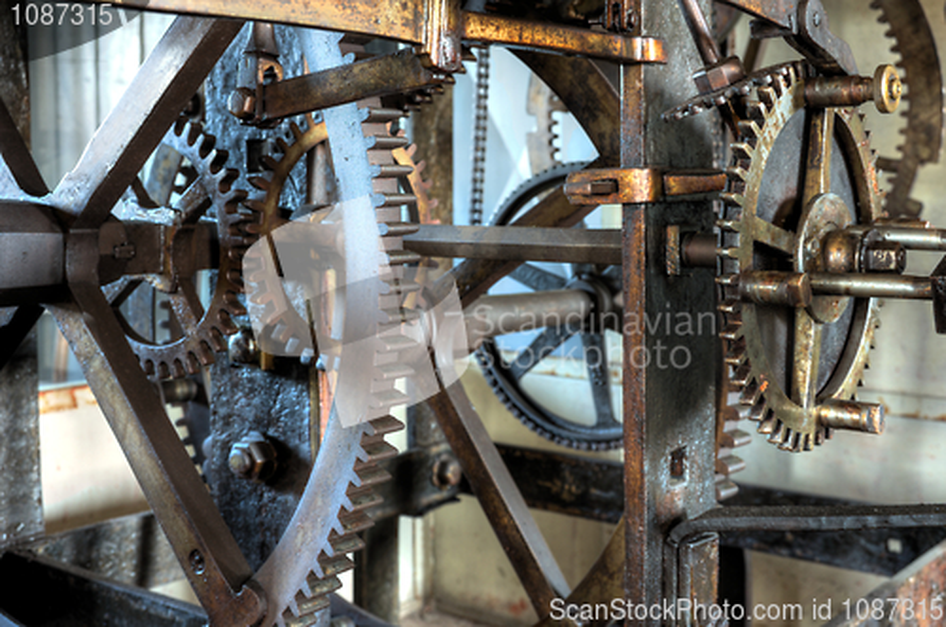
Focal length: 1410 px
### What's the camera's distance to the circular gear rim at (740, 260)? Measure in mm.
961 mm

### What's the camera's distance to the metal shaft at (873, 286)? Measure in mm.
970 mm

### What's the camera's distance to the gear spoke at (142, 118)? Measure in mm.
1152 mm

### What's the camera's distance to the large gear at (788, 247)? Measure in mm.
1012 mm

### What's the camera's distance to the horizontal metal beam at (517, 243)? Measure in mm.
1279 mm

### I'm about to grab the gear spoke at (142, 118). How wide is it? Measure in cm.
4.5 cm

